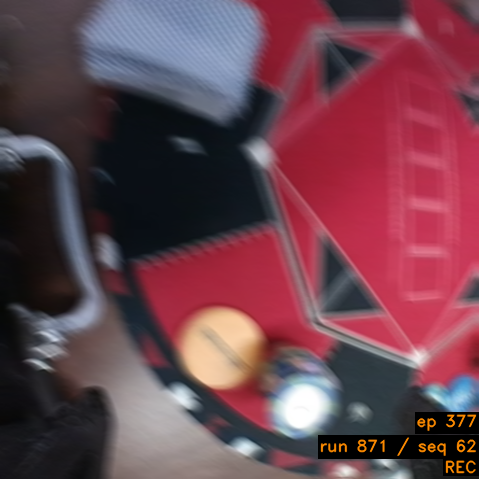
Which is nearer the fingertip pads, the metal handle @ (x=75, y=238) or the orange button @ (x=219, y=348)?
The orange button.

